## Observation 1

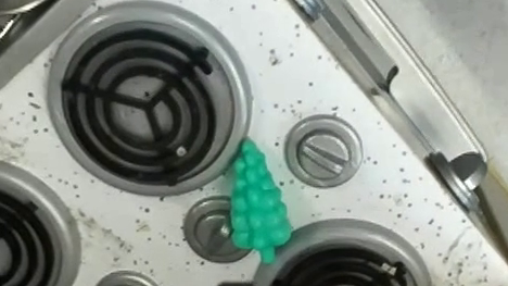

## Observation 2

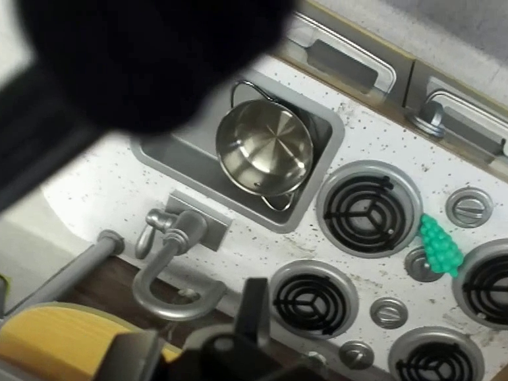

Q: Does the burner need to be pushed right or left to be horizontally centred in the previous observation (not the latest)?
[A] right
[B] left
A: [A]
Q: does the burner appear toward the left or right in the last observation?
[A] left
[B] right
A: [B]
